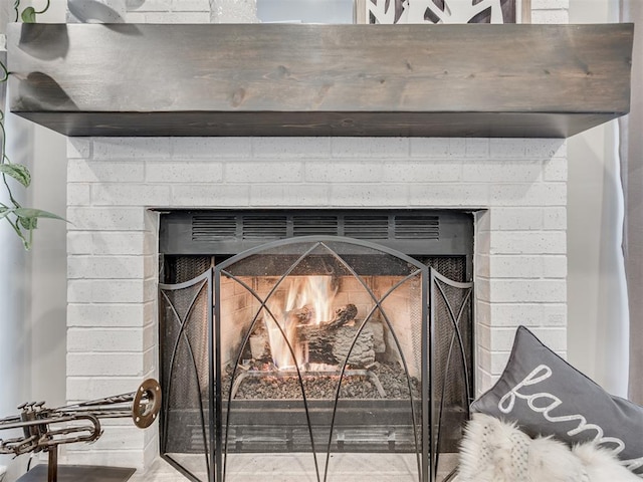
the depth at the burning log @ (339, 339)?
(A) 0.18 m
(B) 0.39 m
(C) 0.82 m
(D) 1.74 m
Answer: (D) 1.74 m
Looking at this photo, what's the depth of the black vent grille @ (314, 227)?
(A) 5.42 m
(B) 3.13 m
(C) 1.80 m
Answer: (C) 1.80 m
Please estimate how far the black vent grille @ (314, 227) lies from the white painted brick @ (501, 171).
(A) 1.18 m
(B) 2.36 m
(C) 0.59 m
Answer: (C) 0.59 m
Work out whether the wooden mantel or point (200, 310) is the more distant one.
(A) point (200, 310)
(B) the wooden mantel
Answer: (A) point (200, 310)
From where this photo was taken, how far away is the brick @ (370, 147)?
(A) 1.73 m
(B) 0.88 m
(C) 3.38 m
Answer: (A) 1.73 m
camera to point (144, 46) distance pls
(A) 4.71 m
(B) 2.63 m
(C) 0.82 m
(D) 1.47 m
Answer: (D) 1.47 m
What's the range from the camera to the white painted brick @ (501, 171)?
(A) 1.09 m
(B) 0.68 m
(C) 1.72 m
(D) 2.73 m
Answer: (C) 1.72 m
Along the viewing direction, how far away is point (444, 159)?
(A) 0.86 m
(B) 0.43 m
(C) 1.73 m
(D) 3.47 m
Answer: (C) 1.73 m
